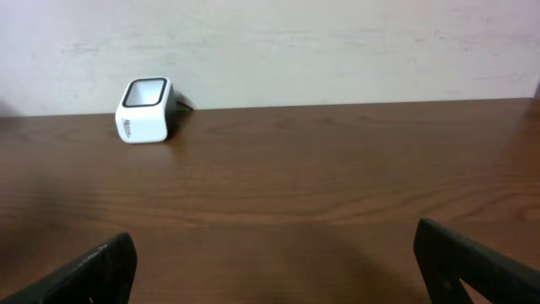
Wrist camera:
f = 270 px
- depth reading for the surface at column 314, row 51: 0.545 m.
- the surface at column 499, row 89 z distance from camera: 0.576 m.
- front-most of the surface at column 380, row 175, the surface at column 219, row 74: The surface at column 380, row 175.
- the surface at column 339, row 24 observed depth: 0.518 m.
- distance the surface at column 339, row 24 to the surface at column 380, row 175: 0.305 m.
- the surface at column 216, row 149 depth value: 0.466 m.
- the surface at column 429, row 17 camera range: 0.507 m.
